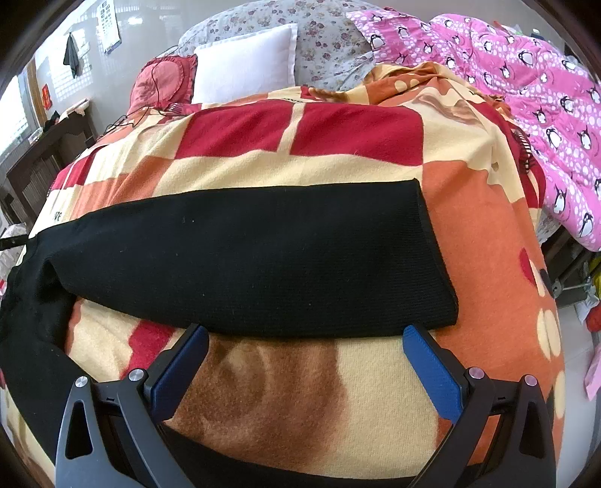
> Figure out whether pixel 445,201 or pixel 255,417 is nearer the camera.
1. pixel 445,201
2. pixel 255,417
2. pixel 255,417
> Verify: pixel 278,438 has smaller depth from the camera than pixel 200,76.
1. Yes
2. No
1. Yes
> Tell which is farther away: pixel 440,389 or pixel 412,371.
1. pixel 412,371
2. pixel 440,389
1. pixel 412,371
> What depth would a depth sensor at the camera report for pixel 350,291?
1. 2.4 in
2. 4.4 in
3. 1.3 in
2. 4.4 in
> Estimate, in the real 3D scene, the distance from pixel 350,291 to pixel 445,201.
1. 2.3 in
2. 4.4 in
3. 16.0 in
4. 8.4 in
2. 4.4 in
